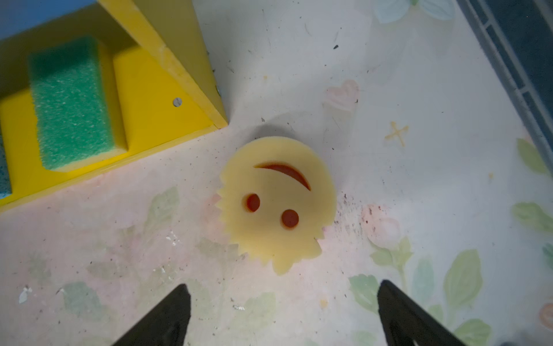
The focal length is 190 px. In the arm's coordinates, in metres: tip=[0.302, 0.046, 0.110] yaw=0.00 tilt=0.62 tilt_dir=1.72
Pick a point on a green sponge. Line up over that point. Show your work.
Green sponge: at (73, 89)
Going straight down, the gripper lands at: (287, 259)
Gap right in the image ≈ -0.206 m
Gap up in the image ≈ 0.147 m
Image right, in the arm's axes = (cos(yaw), sin(yaw)) = (cos(0.00), sin(0.00)) = (1.000, 0.000)
Image up, in the arm's axes = (-sin(yaw), cos(yaw)) = (0.000, 1.000)
Move = gap right × image right + gap up × image up = -0.206 × (1.000, 0.000) + 0.147 × (0.000, 1.000) = (-0.206, 0.147) m
Target = tip + move = (0.302, 0.046) + (-0.206, 0.147) = (0.096, 0.193) m
Length of the move = √((-0.206)² + 0.147²) = 0.253 m
Lined up before the move (within 0.02 m)? 0.253 ≥ 0.02, so no
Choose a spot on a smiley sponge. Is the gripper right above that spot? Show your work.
Smiley sponge: at (277, 203)
Going straight down, the gripper lands at: (287, 259)
Gap right in the image ≈ -0.007 m
Gap up in the image ≈ 0.042 m
Image right, in the arm's axes = (cos(yaw), sin(yaw)) = (cos(0.00), sin(0.00)) = (1.000, 0.000)
Image up, in the arm's axes = (-sin(yaw), cos(yaw)) = (0.000, 1.000)
Move = gap right × image right + gap up × image up = -0.007 × (1.000, 0.000) + 0.042 × (0.000, 1.000) = (-0.007, 0.042) m
Target = tip + move = (0.302, 0.046) + (-0.007, 0.042) = (0.295, 0.088) m
Length of the move = √((-0.007)² + 0.042²) = 0.043 m
Lined up (within 0.02 m)? 0.043 ≥ 0.02, so no
